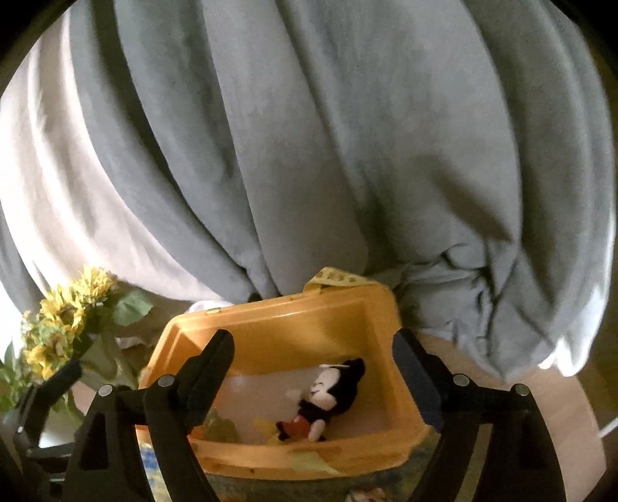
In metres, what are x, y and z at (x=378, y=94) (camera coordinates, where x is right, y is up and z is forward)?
(0.062, 0.163, 0.177)

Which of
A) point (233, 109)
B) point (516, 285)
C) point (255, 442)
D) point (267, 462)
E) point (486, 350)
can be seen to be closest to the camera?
point (267, 462)

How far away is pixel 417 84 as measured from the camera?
0.471 ft

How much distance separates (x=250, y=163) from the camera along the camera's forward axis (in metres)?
0.220

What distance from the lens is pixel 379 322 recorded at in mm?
231

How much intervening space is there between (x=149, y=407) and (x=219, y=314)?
0.244 metres

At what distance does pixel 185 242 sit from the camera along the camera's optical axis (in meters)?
0.292

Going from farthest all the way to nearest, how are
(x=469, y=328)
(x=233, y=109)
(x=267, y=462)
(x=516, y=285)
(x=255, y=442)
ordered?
(x=469, y=328), (x=255, y=442), (x=516, y=285), (x=233, y=109), (x=267, y=462)

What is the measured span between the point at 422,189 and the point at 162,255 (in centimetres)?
43.5

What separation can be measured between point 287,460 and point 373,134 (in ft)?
0.987

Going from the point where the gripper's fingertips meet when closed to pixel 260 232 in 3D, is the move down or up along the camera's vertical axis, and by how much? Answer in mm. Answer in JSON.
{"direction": "up", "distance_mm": 77}

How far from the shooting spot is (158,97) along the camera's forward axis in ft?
0.567

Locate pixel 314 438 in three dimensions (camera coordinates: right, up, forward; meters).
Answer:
(0.001, -0.174, 0.196)

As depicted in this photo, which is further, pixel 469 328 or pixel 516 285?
pixel 469 328

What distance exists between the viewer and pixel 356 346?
31.5cm

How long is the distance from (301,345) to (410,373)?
0.239 metres

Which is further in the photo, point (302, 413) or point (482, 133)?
point (302, 413)

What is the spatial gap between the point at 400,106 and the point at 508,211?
14.8 cm

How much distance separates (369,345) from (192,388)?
0.889 ft

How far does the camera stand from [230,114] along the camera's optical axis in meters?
0.191

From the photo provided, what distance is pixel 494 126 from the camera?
13.3 cm

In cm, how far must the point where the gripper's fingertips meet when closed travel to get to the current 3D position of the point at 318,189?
16.0

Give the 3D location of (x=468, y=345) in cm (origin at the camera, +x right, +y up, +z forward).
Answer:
(23.9, -12.2, 29.5)

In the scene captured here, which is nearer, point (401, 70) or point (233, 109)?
point (401, 70)

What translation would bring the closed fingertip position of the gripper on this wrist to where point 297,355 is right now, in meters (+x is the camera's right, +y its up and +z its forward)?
(-0.022, -0.089, 0.191)

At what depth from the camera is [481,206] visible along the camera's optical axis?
19.5 centimetres

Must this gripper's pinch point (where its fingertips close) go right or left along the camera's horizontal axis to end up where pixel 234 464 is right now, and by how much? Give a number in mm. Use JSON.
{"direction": "left", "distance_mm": 60}
